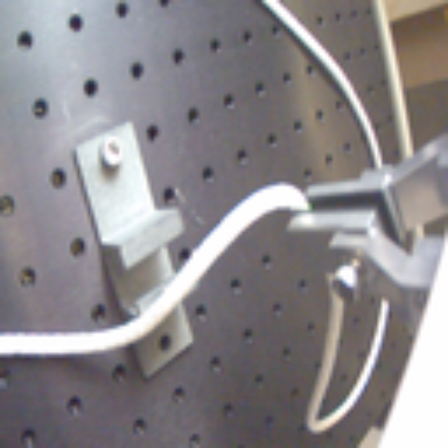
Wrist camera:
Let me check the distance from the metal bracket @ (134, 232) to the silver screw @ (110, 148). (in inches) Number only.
1.3

